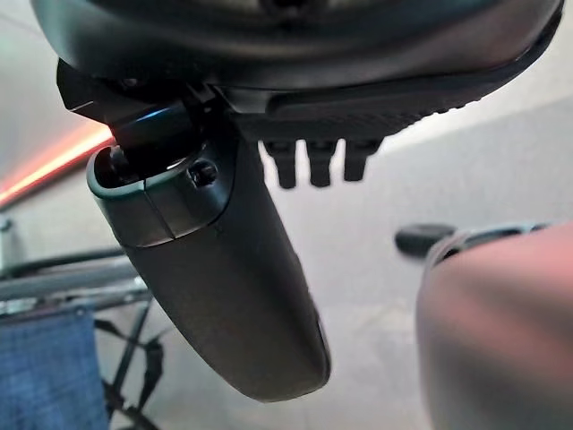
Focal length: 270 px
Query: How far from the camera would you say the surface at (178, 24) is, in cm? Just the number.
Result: 4.1
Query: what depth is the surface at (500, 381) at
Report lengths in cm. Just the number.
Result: 15.1
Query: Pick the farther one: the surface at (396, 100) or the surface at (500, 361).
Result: surface at (500, 361)
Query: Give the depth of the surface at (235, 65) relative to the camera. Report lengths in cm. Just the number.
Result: 4.7
